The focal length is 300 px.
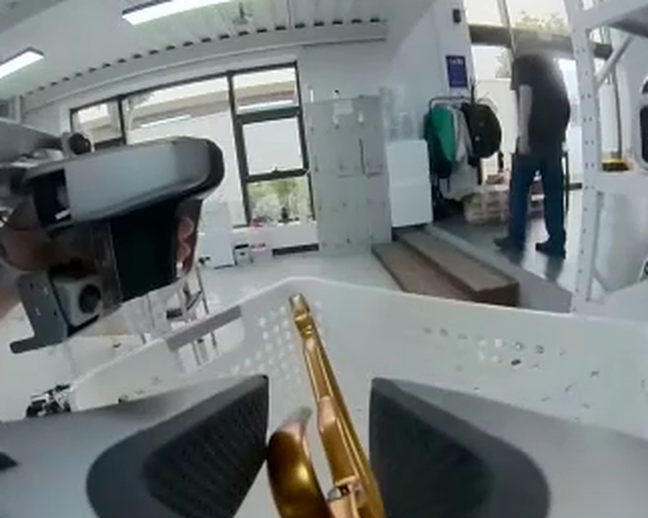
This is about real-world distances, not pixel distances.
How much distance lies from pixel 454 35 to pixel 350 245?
291.8 centimetres

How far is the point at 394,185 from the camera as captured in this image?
3.234 m

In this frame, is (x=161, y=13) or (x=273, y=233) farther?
(x=273, y=233)

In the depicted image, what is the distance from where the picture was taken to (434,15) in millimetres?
2861

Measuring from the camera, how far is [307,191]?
385.8 centimetres

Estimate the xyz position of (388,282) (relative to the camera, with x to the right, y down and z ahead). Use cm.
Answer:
(58.4, 21.5, 273.6)

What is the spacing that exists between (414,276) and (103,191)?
2.569m

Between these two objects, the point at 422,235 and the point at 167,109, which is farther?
the point at 167,109

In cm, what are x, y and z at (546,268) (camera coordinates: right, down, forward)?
(145.7, 8.8, 173.2)

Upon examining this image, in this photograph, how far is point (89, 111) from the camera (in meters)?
3.335

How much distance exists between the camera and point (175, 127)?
359.4cm

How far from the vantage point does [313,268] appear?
129.27 inches

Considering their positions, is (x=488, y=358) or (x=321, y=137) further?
(x=321, y=137)

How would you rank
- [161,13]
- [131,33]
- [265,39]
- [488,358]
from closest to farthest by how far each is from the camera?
[488,358] → [161,13] → [131,33] → [265,39]

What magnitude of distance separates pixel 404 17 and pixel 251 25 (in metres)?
1.678

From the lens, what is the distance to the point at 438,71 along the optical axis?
307.9cm

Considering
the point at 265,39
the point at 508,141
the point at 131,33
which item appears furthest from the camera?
the point at 508,141

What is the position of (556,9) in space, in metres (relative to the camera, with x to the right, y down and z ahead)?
(3.368, -3.477, 2.812)

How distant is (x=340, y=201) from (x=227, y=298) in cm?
161.0

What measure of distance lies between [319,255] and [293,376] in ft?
10.948

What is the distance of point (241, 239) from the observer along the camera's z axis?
3677 millimetres

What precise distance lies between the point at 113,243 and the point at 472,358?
0.270 metres

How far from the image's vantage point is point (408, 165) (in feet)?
10.329
